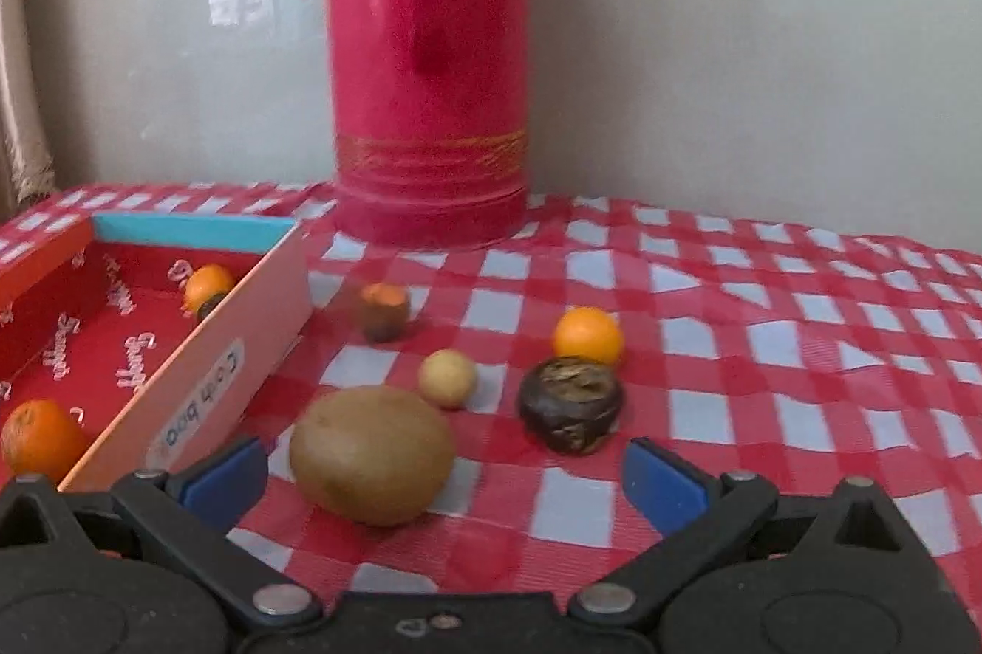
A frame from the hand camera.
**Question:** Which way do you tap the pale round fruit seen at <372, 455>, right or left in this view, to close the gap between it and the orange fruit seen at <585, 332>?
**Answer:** Right

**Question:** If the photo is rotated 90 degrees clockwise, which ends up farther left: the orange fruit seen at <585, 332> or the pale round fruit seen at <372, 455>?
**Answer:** The pale round fruit

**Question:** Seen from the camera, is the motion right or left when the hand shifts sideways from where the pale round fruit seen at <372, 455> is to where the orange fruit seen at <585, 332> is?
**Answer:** Right

